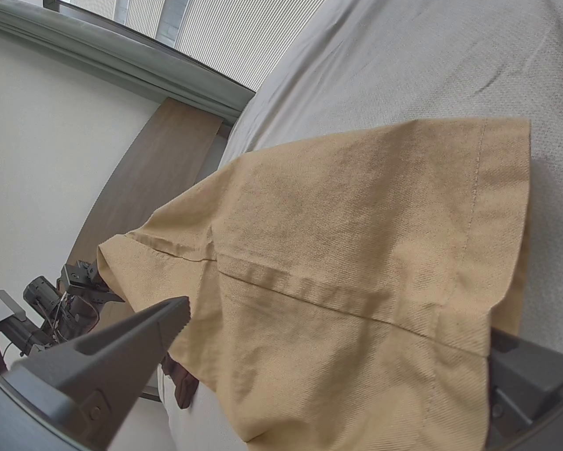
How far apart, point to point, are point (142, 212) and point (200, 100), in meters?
About 0.724m, straight-line.
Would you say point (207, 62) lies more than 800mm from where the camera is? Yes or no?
Yes.
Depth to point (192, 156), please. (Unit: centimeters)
About 115.7cm.
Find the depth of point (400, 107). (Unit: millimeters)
About 152mm.
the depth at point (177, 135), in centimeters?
Roughly 115.3cm.
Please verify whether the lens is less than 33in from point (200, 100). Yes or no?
No.
